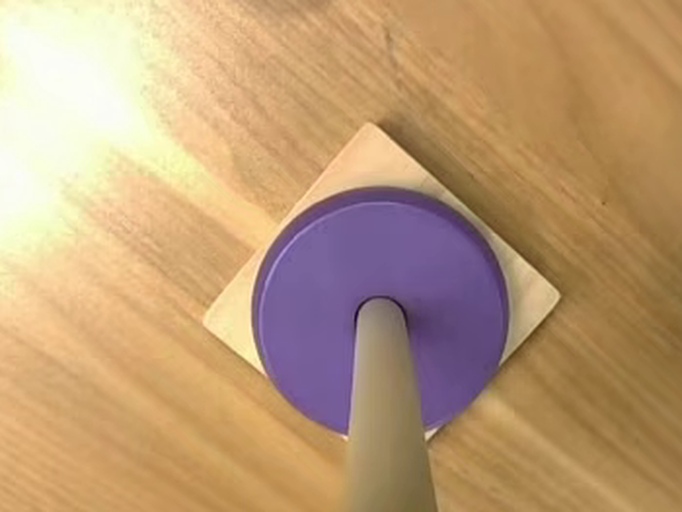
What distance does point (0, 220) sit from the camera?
26.3 centimetres

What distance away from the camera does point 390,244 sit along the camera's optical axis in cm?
22.1

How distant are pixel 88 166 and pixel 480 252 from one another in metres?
0.133

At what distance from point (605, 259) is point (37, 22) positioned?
0.659 ft

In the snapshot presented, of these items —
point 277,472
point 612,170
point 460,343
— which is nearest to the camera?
point 460,343

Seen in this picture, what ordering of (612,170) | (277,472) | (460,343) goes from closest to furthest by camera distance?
(460,343) → (612,170) → (277,472)

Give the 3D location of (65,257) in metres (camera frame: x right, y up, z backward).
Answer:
(-0.094, -0.001, -0.264)

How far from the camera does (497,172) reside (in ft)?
0.830

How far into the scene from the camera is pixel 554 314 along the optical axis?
26.0cm

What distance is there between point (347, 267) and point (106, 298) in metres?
0.094

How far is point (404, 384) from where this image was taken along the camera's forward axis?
162 mm

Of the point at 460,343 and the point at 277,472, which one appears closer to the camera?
the point at 460,343

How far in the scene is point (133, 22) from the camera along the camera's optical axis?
251 mm

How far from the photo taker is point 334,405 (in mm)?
233

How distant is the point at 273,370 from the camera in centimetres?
23.1

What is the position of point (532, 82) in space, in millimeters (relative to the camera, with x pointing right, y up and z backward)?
(62, 56, -248)

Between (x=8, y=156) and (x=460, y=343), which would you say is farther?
(x=8, y=156)

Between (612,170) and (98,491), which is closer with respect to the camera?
(612,170)

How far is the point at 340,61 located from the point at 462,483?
0.155 meters

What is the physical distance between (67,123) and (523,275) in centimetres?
15.6

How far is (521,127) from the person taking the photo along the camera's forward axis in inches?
9.85

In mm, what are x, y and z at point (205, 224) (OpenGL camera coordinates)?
(-45, 10, -260)

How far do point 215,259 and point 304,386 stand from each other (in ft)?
0.192
